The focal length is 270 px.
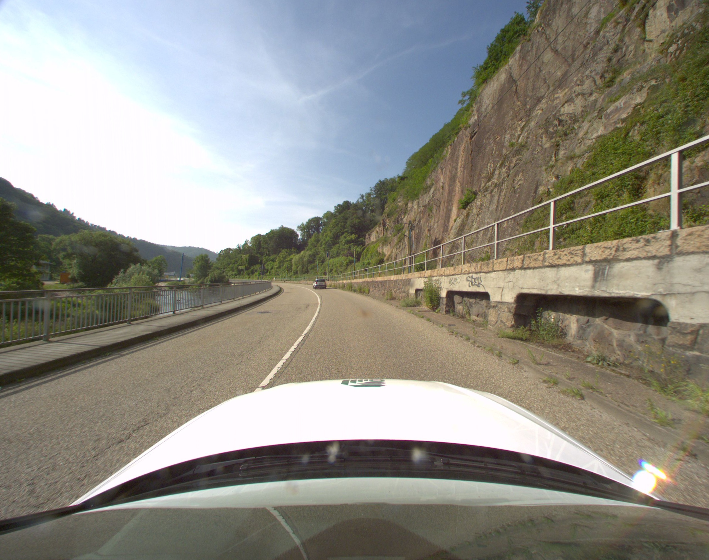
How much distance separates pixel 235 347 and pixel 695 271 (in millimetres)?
7855

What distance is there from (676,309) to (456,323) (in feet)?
17.0

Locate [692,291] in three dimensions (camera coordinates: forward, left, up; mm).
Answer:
(3050, -3830, -151)

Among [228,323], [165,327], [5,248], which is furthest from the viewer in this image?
[5,248]

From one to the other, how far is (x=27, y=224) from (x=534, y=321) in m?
55.4

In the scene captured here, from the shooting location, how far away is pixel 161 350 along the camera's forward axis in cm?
635

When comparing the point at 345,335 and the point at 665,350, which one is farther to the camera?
the point at 345,335

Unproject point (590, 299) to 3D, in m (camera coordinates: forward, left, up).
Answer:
(4.93, -4.31, -0.38)

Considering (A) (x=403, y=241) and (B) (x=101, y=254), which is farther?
(B) (x=101, y=254)

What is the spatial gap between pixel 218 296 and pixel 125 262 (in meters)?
77.5

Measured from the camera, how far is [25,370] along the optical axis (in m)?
4.61

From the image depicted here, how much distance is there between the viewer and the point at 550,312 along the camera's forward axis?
5.88 metres

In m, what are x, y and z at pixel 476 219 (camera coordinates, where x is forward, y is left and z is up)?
(25.19, -11.15, 5.51)

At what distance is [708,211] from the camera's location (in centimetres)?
897

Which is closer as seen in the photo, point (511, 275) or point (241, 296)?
point (511, 275)

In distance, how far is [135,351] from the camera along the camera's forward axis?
6.34 meters

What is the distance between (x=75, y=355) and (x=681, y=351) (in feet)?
32.5

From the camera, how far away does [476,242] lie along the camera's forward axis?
76.1ft

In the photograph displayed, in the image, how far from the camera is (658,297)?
340 cm

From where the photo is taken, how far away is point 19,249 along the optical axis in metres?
32.5

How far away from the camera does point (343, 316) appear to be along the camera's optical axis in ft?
37.0

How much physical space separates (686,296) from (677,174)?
5.33 ft

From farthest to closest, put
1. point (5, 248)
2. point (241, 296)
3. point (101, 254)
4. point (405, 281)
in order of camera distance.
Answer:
point (101, 254) → point (5, 248) → point (241, 296) → point (405, 281)
